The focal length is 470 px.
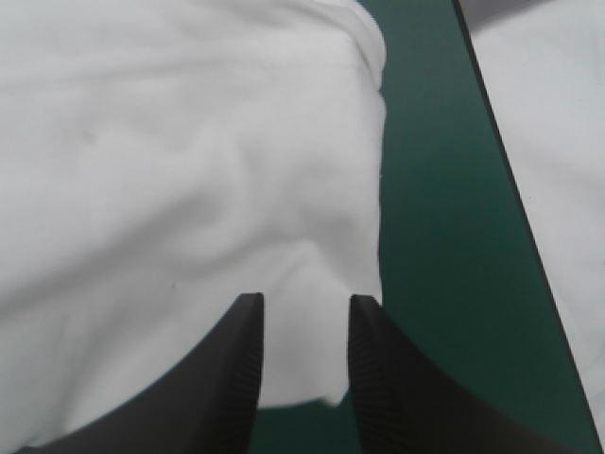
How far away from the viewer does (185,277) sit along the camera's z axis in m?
0.194

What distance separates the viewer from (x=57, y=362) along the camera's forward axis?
0.189 m

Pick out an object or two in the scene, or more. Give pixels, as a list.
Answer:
- T-shirt (180, 169)

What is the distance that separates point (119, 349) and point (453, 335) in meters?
0.154

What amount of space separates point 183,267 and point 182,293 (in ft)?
0.041

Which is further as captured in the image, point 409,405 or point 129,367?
point 129,367

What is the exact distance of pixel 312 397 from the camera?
0.223 metres

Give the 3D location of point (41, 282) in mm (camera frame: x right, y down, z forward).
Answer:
(-99, 29, 179)

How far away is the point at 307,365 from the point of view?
0.697ft

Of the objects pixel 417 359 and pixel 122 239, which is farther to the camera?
pixel 122 239

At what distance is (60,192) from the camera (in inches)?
6.92

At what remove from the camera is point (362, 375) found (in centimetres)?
10.2

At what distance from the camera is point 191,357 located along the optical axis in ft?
0.285

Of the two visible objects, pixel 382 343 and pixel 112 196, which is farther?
pixel 112 196

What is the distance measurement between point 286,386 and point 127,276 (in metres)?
0.087

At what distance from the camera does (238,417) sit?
8.6cm

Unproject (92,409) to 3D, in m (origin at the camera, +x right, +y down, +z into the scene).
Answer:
(-0.091, 0.088, 0.204)

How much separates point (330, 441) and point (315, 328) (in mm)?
63
